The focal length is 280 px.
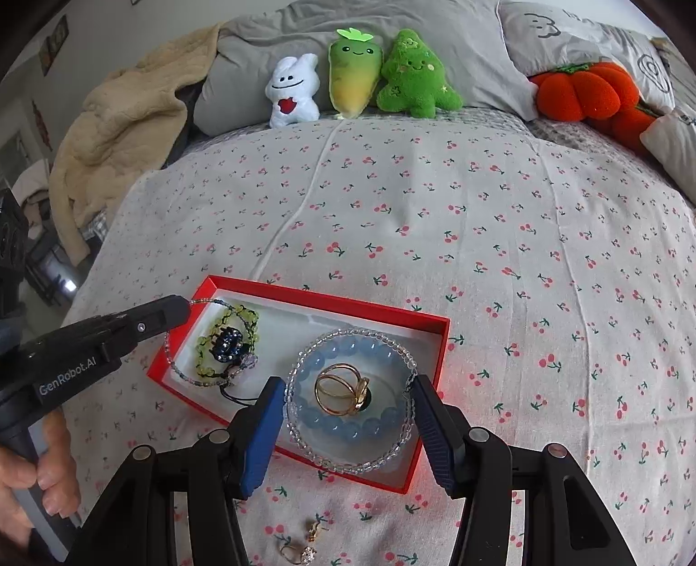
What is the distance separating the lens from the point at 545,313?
0.177 metres

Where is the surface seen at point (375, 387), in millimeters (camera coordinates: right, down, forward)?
(14, 53, 135)

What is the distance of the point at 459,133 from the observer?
0.324m

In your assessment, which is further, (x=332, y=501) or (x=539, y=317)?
(x=539, y=317)

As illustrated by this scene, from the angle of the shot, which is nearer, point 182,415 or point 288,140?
point 182,415

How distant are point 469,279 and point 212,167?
436 mm

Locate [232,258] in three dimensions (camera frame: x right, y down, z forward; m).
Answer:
(-0.123, -0.027, 0.280)

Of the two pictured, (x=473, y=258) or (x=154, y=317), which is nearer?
(x=154, y=317)

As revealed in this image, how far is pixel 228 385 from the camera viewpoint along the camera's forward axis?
15.3 cm

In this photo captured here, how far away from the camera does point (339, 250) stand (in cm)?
25.0

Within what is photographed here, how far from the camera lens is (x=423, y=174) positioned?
29.1 cm

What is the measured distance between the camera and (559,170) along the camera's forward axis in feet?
0.885

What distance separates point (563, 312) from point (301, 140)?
393mm

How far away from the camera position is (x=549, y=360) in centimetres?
15.6

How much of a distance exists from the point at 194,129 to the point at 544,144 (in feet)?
3.095

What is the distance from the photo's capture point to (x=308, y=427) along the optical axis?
12.7 centimetres

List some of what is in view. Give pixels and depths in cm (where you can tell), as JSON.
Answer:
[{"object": "red box", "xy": [330, 301], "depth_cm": 16.6}, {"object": "beige blanket", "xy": [121, 128]}, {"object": "dark blue brooch", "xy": [228, 346], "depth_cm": 15.8}, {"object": "orange pumpkin", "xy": [584, 94]}, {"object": "clear bead strand", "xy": [348, 333]}, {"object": "pale blue bead bracelet", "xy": [348, 430]}]

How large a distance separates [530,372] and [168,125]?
3.137 ft
